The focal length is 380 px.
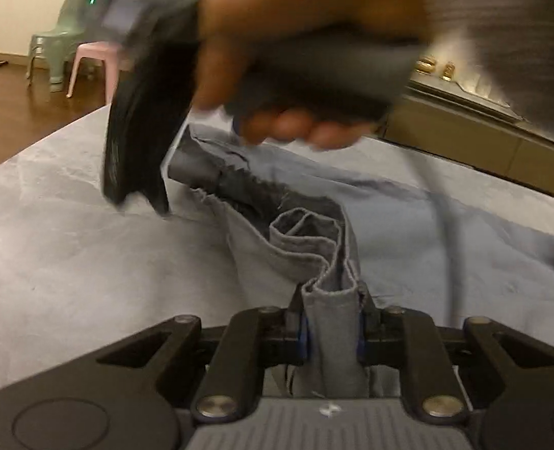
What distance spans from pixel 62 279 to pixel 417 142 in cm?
140.7

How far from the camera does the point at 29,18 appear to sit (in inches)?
82.36

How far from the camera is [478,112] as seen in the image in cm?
132.8

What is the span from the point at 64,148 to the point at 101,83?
1846 millimetres

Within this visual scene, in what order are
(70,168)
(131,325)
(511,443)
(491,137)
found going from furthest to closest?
(491,137)
(70,168)
(131,325)
(511,443)

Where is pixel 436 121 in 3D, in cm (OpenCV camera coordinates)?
(60.7, -40.3, 135.3)

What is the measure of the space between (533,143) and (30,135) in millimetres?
2097

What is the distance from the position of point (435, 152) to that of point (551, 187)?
561 mm

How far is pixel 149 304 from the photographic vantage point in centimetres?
26.7

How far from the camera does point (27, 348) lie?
0.21 metres

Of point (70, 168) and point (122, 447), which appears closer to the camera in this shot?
point (122, 447)

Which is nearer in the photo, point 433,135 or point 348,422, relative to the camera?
point 348,422

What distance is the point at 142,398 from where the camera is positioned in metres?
0.06

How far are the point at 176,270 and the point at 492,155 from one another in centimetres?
144.2

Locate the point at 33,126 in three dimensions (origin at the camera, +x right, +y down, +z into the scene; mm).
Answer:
(-1120, -425, 1440)

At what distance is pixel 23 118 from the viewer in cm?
148.6

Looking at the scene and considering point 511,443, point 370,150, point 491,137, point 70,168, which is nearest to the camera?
point 511,443

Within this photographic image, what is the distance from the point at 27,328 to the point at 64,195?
17.2cm

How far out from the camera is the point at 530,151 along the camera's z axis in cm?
128.5

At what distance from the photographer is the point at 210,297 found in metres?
0.28

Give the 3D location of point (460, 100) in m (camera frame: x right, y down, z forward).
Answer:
(0.711, -0.494, 1.327)

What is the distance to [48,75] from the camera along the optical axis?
2.00 m

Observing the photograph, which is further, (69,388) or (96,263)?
(96,263)
